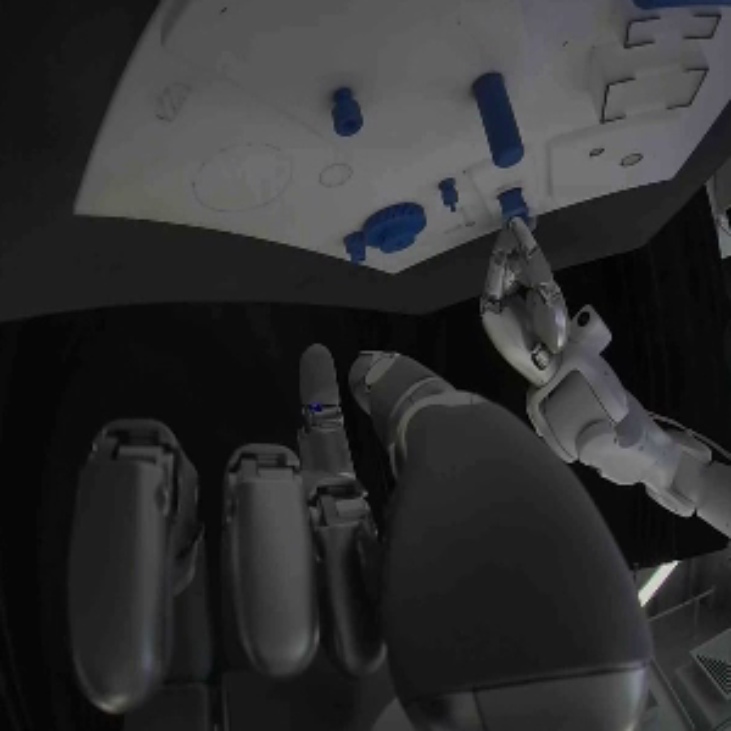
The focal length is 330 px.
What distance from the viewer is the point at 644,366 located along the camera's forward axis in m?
1.10

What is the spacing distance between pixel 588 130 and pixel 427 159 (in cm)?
12.7

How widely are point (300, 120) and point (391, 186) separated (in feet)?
0.38

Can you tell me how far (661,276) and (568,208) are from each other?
47.28 inches

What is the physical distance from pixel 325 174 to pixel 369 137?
0.04m

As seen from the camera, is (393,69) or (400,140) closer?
(393,69)

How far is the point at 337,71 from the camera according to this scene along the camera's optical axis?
123 mm

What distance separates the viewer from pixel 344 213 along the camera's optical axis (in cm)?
26.9

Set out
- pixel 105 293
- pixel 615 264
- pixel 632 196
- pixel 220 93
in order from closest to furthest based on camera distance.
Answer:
pixel 220 93, pixel 105 293, pixel 632 196, pixel 615 264

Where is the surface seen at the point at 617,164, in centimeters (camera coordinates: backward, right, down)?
(-23.5, 22.7, -16.1)

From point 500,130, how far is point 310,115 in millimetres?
88

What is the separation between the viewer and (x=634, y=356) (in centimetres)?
112.4

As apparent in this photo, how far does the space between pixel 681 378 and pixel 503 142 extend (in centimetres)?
155.7

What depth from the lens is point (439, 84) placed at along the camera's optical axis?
0.14m

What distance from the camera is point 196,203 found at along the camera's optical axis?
0.19 metres

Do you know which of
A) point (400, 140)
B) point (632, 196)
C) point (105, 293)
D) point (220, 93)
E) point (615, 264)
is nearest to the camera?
point (220, 93)

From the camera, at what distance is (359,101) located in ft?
0.47

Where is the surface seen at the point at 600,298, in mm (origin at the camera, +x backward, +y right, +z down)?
(-1158, 967, -263)

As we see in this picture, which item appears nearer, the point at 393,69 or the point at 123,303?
the point at 393,69

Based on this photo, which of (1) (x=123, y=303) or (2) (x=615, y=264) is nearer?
(1) (x=123, y=303)

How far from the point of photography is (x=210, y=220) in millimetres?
216

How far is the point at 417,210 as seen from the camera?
0.939 ft

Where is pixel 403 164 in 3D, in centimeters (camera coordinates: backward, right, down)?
(-22.1, 2.5, -11.5)
